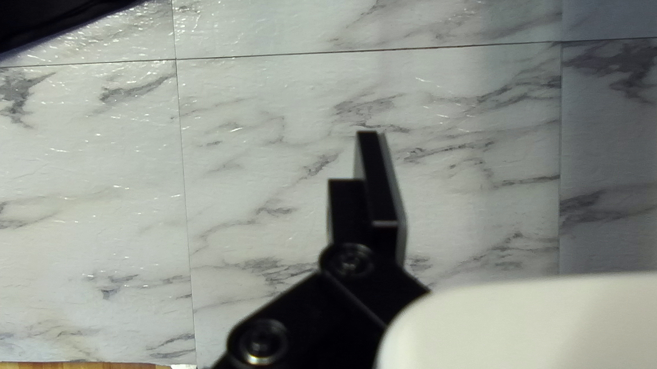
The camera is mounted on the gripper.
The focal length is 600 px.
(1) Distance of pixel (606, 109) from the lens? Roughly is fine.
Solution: Roughly 46 centimetres.
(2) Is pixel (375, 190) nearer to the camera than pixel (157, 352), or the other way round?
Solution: Pixel (375, 190).
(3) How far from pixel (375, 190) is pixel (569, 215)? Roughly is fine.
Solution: Roughly 41 centimetres.
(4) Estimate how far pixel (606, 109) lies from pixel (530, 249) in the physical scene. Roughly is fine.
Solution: Roughly 12 centimetres.
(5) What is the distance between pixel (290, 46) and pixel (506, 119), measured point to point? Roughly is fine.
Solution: Roughly 18 centimetres.
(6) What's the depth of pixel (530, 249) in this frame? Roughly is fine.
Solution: Roughly 49 centimetres.
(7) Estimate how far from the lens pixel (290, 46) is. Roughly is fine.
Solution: Roughly 47 centimetres.
